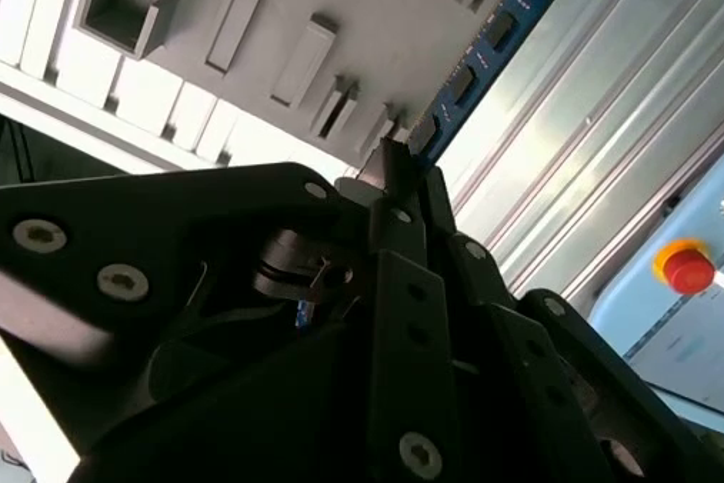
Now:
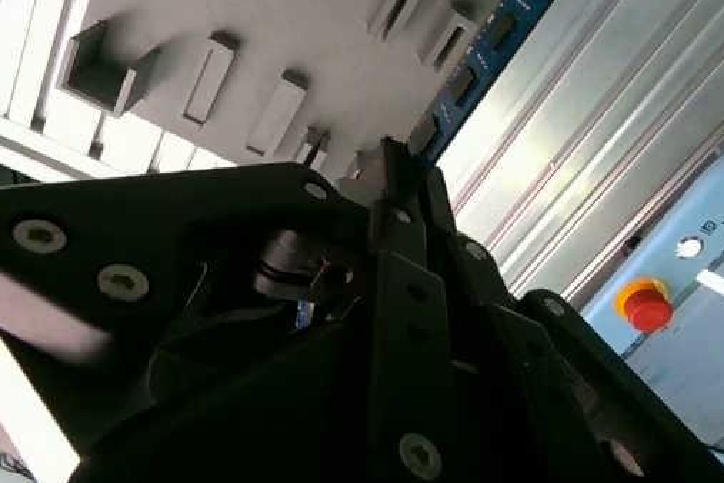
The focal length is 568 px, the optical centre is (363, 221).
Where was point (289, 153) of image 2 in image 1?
[314, 106]
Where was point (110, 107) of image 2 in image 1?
[130, 49]
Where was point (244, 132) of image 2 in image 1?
[269, 80]
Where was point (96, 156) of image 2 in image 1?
[111, 110]
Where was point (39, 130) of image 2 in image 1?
[52, 83]
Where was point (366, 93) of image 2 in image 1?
[397, 40]
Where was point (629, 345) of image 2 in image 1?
[665, 311]
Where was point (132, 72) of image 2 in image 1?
[154, 8]
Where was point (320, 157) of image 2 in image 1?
[349, 108]
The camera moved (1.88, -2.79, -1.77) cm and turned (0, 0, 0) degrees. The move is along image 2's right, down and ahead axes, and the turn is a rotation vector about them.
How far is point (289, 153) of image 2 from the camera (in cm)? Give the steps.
In image 1: (314, 106)
Lens distortion: small
With the camera's turn undone = (314, 106) rotated by (0, 0, 0) degrees = (314, 106)
Shift in y = 106 - 153 = -47 px
Pixels from centre = 106 - 221 = -115 px
Depth = (focal length × move down - pixels from centre × move ahead) / shift = (568 × (-2.79) - (-115) × (-1.77)) / (-47) = (-1584.72 - 203.55) / (-47) = -1788.27 / (-47) = 38.0 cm
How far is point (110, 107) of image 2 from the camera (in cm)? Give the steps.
In image 1: (130, 49)
Lens distortion: small
With the camera's turn undone = (130, 49) rotated by (0, 0, 0) degrees = (130, 49)
Shift in y = 49 - 107 = -58 px
Pixels from centre = 49 - 221 = -172 px
Depth = (focal length × move down - pixels from centre × move ahead) / shift = (568 × (-2.79) - (-172) × (-1.77)) / (-58) = (-1584.72 - 304.44) / (-58) = -1889.16 / (-58) = 32.6 cm
